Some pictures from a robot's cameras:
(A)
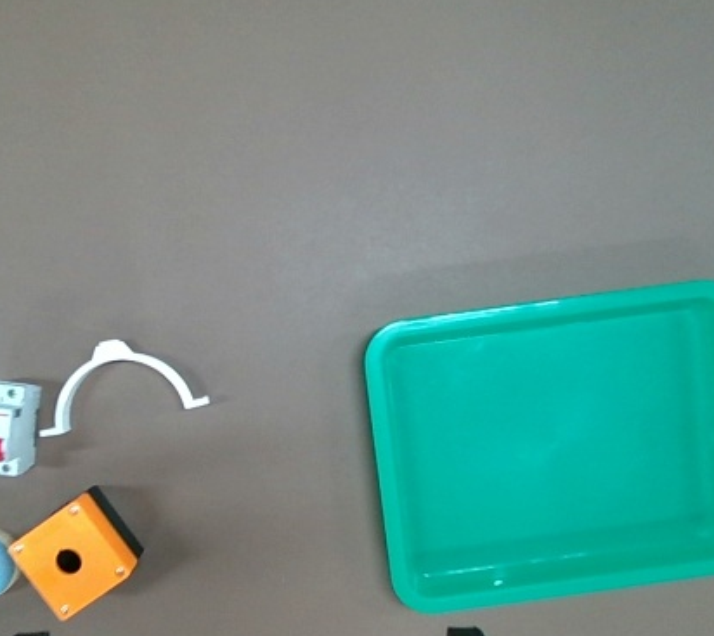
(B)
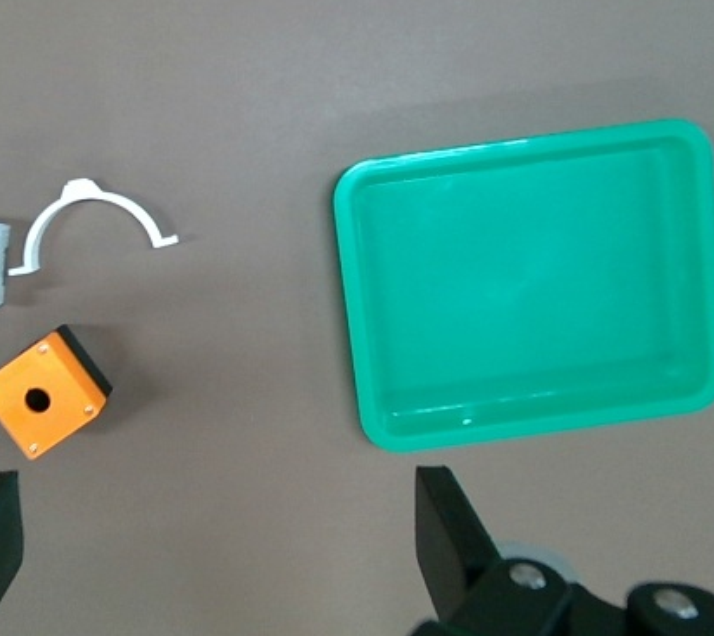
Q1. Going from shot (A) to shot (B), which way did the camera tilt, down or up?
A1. down

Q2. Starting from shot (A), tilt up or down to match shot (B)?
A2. down

